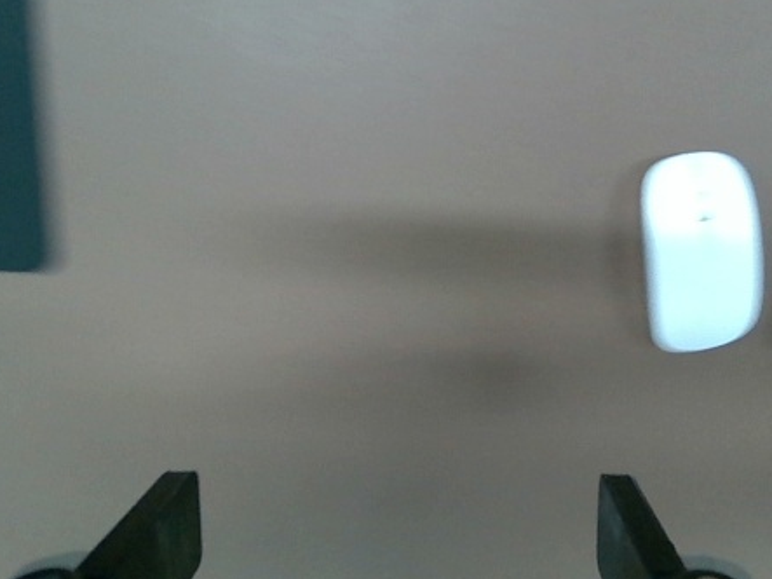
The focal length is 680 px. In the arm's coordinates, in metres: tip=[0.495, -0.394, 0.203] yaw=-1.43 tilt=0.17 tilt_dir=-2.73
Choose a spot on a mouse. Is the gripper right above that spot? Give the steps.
Mouse: pixel (703, 250)
Where the gripper would land: (404, 249)
Error right in the picture ≈ 0.157 m
Error up in the picture ≈ 0.000 m
Picture right, in the arm's axes = (cos(yaw), sin(yaw)) = (cos(-1.43), sin(-1.43)) = (0.140, -0.990)
Picture up, in the arm's axes = (-sin(yaw), cos(yaw)) = (0.990, 0.140)
Move = error right · picture right + error up · picture up = 0.157 · (0.140, -0.990) + 0.000 · (0.990, 0.140) = (0.022, -0.155) m
Target = tip + move = (0.495, -0.394) + (0.022, -0.155) = (0.517, -0.549) m
Distance to move = √(0.022² + (-0.155)²) = 0.157 m
Lined up (within 0.02 m)? 0.157 ≥ 0.02, so no
